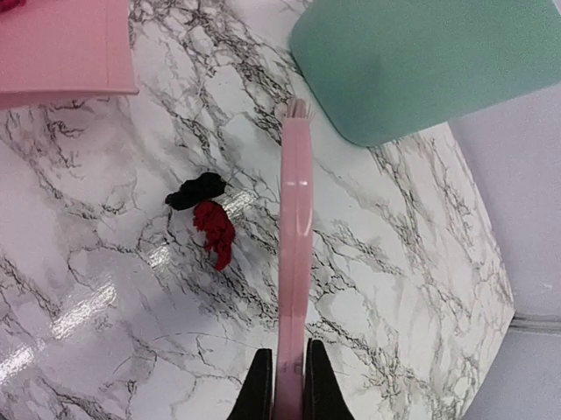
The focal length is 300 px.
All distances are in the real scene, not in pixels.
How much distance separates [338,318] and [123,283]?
0.215m

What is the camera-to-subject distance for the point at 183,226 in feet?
0.813

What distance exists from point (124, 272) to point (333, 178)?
228 mm

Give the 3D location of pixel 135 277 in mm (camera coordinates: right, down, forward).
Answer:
(-112, 57, 224)

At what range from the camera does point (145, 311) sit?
0.730 feet

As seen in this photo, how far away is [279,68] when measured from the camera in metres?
0.314

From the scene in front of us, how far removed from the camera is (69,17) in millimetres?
142

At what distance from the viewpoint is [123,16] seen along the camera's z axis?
163 mm

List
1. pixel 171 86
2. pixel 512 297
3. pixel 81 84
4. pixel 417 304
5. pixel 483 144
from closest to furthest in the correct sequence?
pixel 81 84 < pixel 171 86 < pixel 417 304 < pixel 483 144 < pixel 512 297

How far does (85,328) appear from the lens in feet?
0.650

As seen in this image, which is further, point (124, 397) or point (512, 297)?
point (512, 297)

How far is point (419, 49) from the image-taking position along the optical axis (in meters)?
0.191

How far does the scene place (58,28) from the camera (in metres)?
0.136

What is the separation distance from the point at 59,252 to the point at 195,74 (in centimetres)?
20.5

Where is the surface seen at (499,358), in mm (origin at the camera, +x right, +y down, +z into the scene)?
(516, 345, 495)

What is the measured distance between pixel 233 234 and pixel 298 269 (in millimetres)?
181

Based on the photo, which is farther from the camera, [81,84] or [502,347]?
[502,347]

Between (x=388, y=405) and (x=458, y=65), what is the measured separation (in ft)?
1.278

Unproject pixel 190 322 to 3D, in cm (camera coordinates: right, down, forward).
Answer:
(-7.0, 9.7, 23.7)

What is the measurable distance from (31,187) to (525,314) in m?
0.897

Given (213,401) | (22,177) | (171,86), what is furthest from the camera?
(171,86)

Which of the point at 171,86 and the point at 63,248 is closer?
the point at 63,248

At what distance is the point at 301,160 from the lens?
90 millimetres
